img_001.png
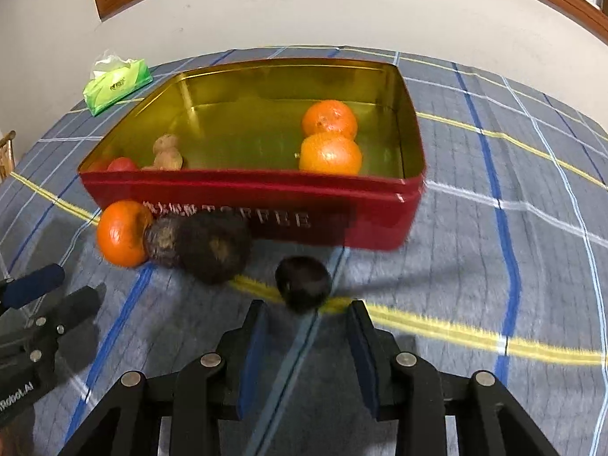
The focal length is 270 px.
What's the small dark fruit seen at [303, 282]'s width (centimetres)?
About 2.4 centimeters across.
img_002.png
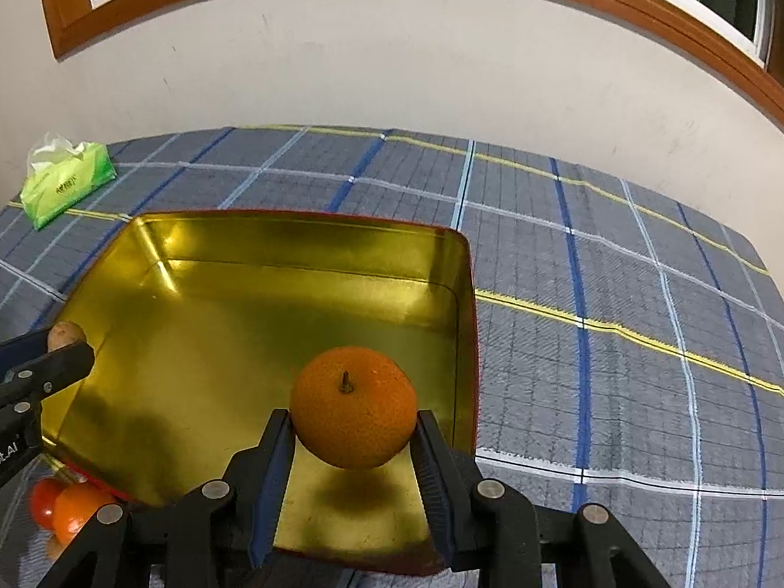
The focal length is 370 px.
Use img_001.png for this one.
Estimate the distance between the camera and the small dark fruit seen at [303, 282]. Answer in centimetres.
The small dark fruit seen at [303, 282] sits about 11.9 centimeters away.
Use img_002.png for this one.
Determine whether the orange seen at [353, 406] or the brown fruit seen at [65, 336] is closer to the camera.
That would be the orange.
